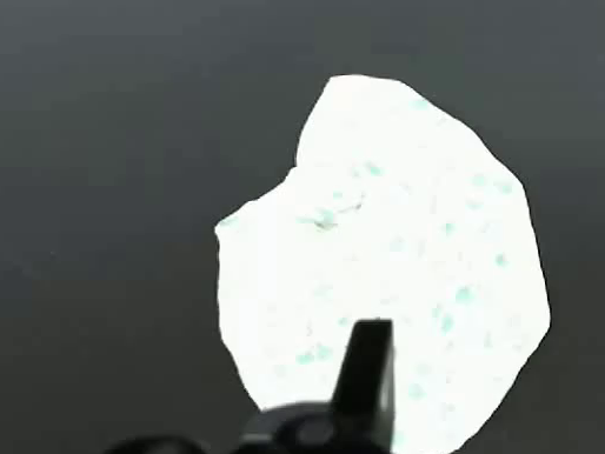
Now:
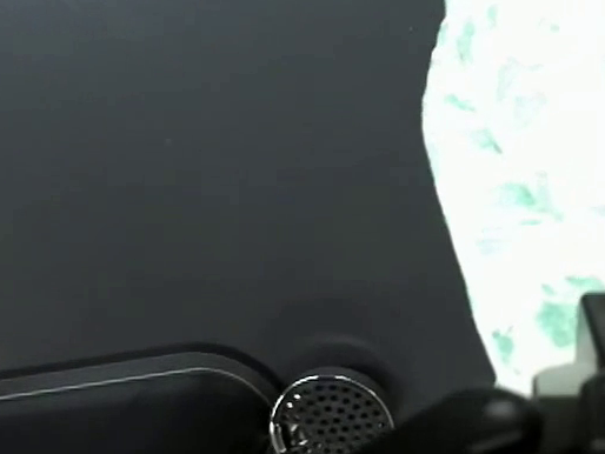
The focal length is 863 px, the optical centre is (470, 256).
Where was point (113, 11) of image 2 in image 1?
[111, 308]
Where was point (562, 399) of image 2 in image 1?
on the gripper
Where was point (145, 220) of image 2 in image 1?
out of view
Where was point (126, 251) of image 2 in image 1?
out of view
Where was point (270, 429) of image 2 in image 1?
out of view
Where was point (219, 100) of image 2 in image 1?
[211, 399]
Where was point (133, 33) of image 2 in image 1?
[129, 331]
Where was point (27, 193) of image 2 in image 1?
out of view
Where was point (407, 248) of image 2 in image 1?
out of view
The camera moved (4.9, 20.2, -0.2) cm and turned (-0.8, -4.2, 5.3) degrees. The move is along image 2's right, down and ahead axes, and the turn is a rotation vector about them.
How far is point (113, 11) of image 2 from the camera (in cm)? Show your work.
In image 1: (111, 308)
Lens distortion: small
With the camera's turn undone = (111, 308) rotated by (0.8, 4.2, -5.3) degrees = (189, 324)
Shift in y = 324 − 11 = 313 px
Pixels from centre = 324 − 256 = 68 px
Depth = (focal length × move down − pixels from centre × move ahead) ÷ shift = (863 × 20.2 − 68 × (-0.2)) ÷ 313 = (17432.6 − (-13.6)) ÷ 313 = 17446.2 ÷ 313 = 55.7 cm
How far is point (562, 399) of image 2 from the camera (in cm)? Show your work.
In image 1: it moves with the camera, so can't triangulate
Depth ≈ 13.5 cm
